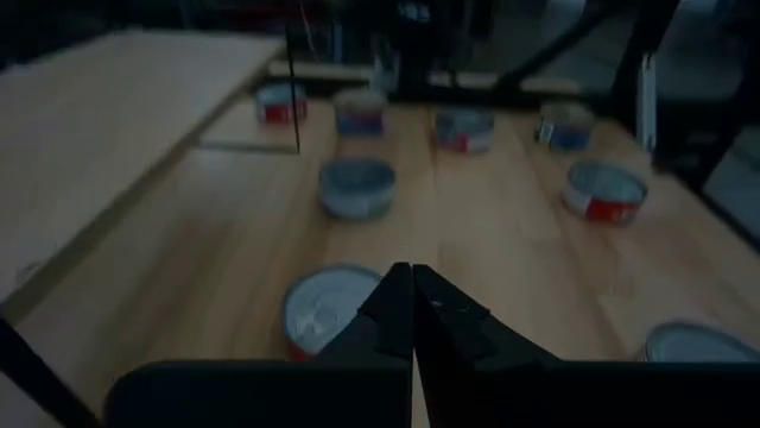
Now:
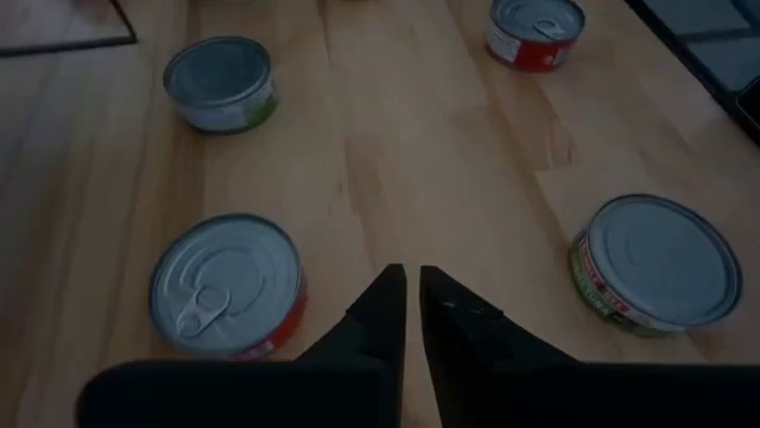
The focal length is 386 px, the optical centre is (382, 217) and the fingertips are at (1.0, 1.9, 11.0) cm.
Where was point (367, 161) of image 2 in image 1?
[453, 258]
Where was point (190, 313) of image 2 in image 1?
[308, 323]
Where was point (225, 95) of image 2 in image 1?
[357, 191]
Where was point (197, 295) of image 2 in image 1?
[315, 313]
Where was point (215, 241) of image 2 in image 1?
[331, 284]
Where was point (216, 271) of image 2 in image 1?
[331, 301]
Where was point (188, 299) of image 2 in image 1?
[308, 314]
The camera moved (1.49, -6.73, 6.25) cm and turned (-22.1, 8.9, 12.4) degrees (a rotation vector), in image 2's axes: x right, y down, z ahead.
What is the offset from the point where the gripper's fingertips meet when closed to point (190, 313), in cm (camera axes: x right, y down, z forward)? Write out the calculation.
Match in image 1: (308, 323)
Lens distortion: small
Corrected for the turn = (308, 323) rotated by (22.1, -8.9, -12.4) degrees = (256, 193)
Shift in y = 193 − 313 = -120 px
Pixels from centre = 193 − 217 = -24 px
Depth = (focal length × move down − pixels from centre × move ahead) ÷ shift = (386 × (-6.73) − (-24) × 6.25) ÷ (-120) = (-2597.78 − (-150)) ÷ (-120) = -2447.78 ÷ (-120) = 20.4 cm
Right of the camera = (x − centre x) × depth ÷ focal length = (190 − 382) × 20.4 ÷ 386 = -10.1 cm
Down from the camera = (y − centre y) × depth ÷ focal length = (313 − 217) × 20.4 ÷ 386 = 5.1 cm
From the fingertips = (right, down, depth) − fingertips = (-10.1, 5.1, 20.4) − (1.0, 1.9, 11.0) = (-11.1, 3.2, 9.4) cm
Would closing now pinch that exact spot? no
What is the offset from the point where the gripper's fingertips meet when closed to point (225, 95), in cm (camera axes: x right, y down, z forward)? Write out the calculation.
Match in image 1: (357, 191)
Lens distortion: small
Corrected for the turn = (357, 191) rotated by (22.1, -8.9, -12.4) degrees = (266, 42)
Shift in y = 42 − 95 = -53 px
Pixels from centre = 42 − 217 = -175 px
Depth = (focal length × move down − pixels from centre × move ahead) ÷ shift = (386 × (-6.73) − (-175) × 6.25) ÷ (-53) = (-2597.78 − (-1093.75)) ÷ (-53) = -1504.03 ÷ (-53) = 28.4 cm
Right of the camera = (x − centre x) × depth ÷ focal length = (225 − 382) × 28.4 ÷ 386 = -11.6 cm
Down from the camera = (y − centre y) × depth ÷ focal length = (95 − 217) × 28.4 ÷ 386 = -9.0 cm
From the fingertips = (right, down, depth) − fingertips = (-11.6, -9.0, 28.4) − (1.0, 1.9, 11.0) = (-12.6, -10.9, 17.4) cm
Would closing now pinch that exact spot? no
